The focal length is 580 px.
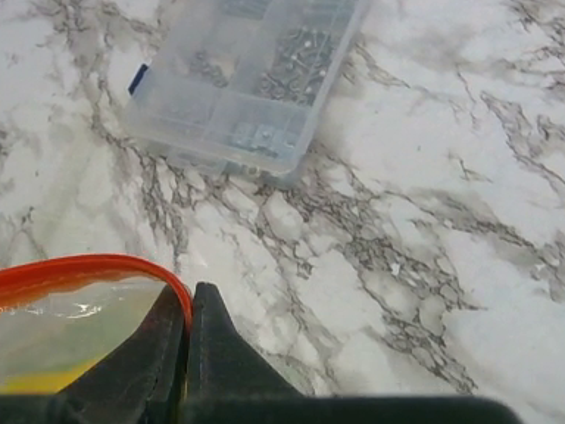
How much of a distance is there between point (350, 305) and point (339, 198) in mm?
78

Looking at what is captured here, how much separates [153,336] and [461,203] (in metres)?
0.329

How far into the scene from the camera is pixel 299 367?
1.178ft

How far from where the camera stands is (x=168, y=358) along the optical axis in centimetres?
9.2

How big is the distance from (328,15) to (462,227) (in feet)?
0.633

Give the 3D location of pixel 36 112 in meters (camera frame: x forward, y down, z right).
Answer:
(0.481, -0.086, -0.213)

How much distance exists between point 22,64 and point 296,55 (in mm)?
257

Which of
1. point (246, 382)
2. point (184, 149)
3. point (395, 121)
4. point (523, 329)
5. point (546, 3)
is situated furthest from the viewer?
point (546, 3)

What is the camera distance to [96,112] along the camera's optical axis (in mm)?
473

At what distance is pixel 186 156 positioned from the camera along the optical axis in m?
0.425

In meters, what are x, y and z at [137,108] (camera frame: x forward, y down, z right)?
(0.414, -0.076, -0.106)

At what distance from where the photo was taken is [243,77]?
45.1cm

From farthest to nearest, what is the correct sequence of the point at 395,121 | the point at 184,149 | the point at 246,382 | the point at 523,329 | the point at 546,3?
the point at 546,3, the point at 395,121, the point at 184,149, the point at 523,329, the point at 246,382

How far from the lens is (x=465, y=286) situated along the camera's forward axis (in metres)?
0.372

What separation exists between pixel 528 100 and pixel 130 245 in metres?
0.302

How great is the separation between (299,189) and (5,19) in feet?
1.162

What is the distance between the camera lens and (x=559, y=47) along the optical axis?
44.8cm

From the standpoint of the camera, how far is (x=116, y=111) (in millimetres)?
470

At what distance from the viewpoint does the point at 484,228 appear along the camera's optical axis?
388 mm

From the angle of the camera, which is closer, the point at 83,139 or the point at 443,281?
the point at 443,281

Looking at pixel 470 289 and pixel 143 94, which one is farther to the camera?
pixel 143 94

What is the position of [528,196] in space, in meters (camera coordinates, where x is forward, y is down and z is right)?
(0.395, -0.010, 0.160)

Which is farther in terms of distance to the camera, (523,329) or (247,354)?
(523,329)
